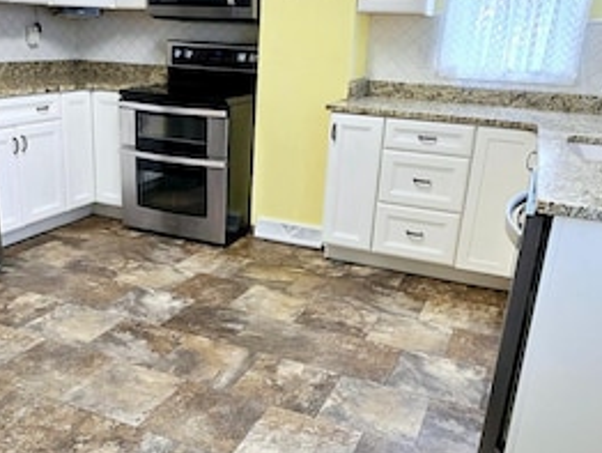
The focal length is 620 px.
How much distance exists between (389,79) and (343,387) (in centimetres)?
221

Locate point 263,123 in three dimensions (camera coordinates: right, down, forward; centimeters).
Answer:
(-26, -65, 392)

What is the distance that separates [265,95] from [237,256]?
1.02 meters

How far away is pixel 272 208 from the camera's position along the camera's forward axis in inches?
159

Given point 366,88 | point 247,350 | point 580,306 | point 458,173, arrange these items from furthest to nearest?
point 366,88, point 458,173, point 247,350, point 580,306

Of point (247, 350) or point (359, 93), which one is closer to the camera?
point (247, 350)

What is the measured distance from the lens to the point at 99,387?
2.31 meters

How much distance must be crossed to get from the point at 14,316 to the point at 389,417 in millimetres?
1787

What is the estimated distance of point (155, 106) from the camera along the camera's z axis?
12.5ft

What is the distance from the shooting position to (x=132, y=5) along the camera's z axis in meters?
4.12

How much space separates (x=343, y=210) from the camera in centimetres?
367

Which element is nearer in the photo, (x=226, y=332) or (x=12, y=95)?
(x=226, y=332)

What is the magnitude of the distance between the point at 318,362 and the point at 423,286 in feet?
3.63

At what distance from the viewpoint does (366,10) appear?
358cm

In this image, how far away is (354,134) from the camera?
3.55 metres

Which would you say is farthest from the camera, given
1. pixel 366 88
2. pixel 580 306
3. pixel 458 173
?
pixel 366 88

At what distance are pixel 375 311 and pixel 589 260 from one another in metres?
1.59

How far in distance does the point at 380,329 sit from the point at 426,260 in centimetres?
76

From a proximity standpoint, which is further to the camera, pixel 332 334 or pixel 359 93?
pixel 359 93

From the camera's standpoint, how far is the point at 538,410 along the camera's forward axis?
1761mm

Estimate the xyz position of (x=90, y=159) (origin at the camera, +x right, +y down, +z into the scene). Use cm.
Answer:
(-147, -46, 416)

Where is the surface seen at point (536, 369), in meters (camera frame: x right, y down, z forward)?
(0.63, 0.39, 1.74)

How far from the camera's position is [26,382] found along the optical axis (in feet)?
7.53
